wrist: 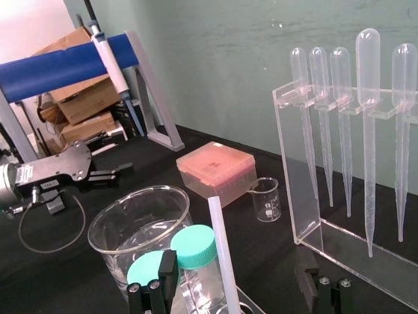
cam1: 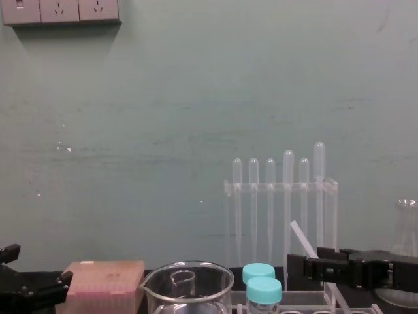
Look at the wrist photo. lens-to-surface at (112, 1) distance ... 1.53 m.
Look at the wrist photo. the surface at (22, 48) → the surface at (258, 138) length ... 2.06 m.
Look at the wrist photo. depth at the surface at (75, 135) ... 1.73 m.
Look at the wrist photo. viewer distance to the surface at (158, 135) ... 0.77 m.
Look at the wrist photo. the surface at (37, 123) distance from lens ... 2.42 m.
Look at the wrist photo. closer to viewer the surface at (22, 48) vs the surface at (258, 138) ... The surface at (258, 138).
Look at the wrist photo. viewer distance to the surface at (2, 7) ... 2.07 m.
